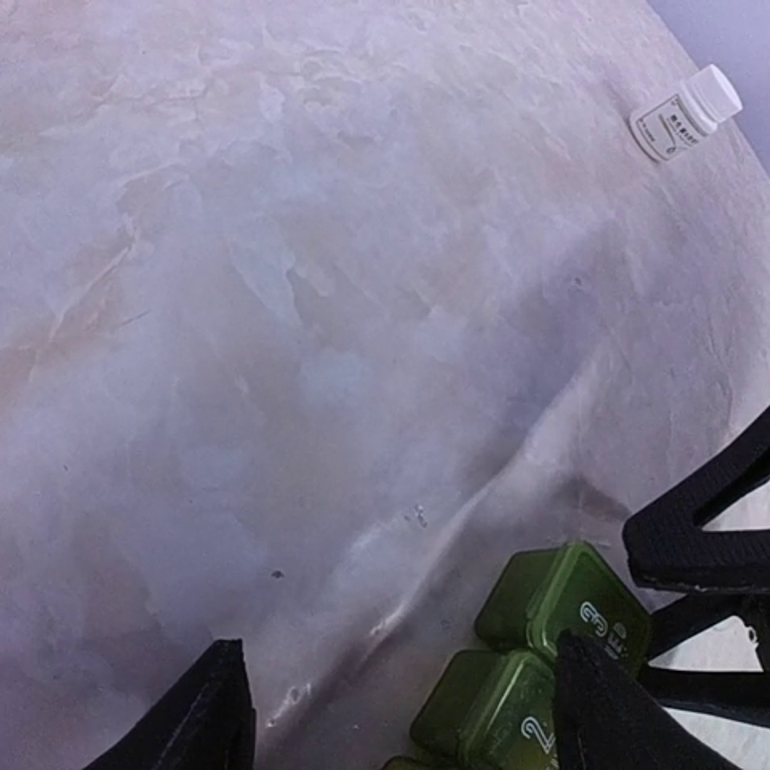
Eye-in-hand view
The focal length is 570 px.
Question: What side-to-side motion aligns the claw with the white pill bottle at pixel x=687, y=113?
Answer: Should be 15.0 centimetres to the right.

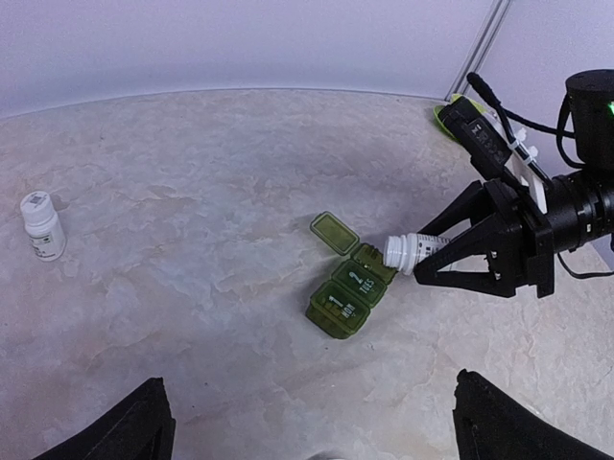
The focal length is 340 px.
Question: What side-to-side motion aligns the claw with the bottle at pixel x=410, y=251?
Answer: Should be 7.7 centimetres to the right.

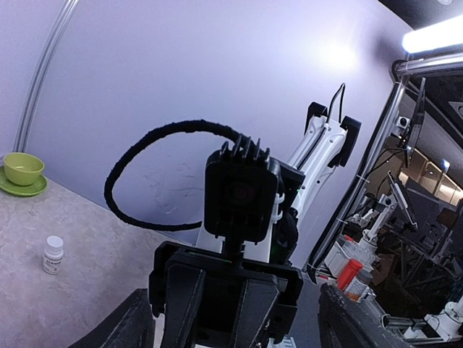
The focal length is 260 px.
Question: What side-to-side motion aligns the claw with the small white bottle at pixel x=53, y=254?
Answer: Should be 27.7 centimetres to the left.

